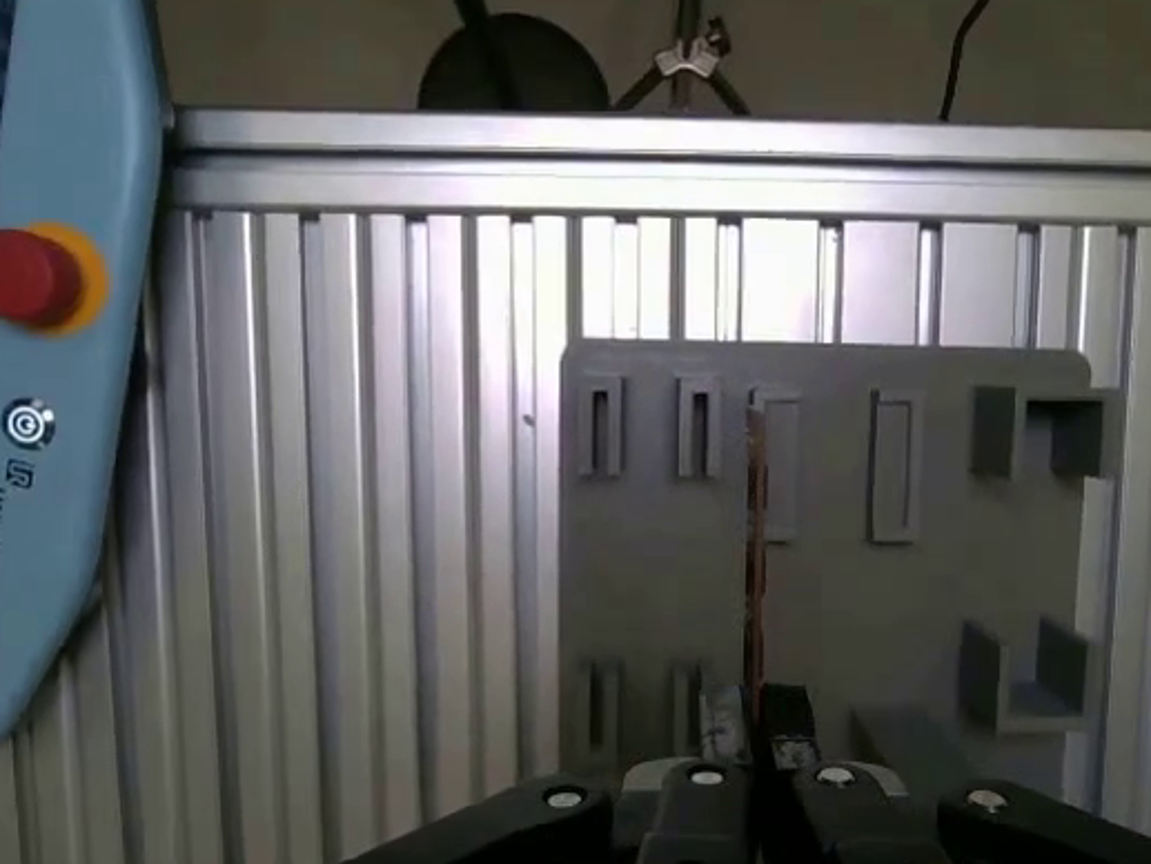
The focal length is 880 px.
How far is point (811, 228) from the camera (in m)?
0.339
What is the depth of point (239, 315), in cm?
33.2
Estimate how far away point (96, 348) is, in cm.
29.2
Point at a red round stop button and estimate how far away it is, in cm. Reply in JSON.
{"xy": [23, 277], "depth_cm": 27.0}
